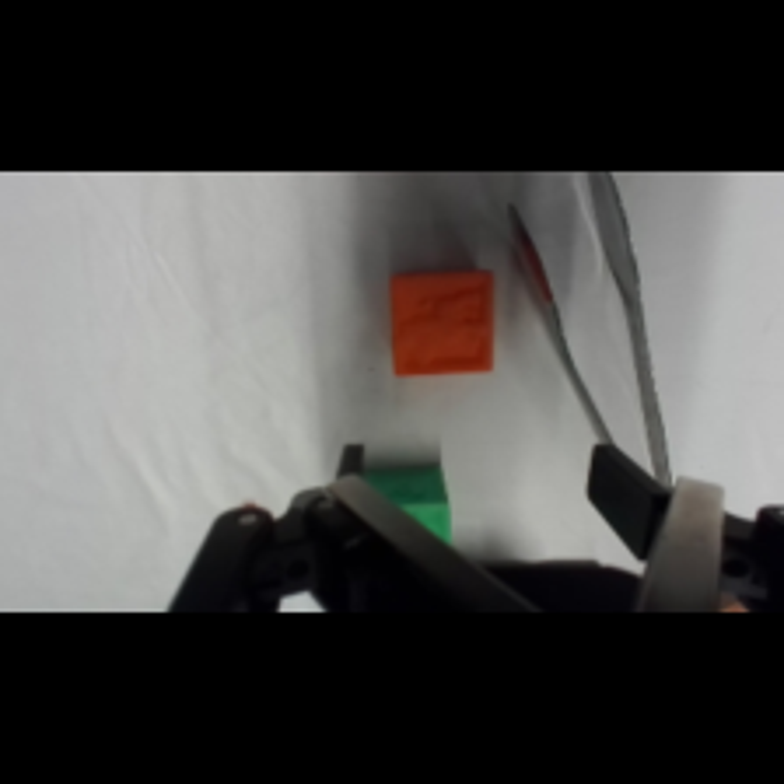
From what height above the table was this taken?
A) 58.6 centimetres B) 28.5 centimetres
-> B)
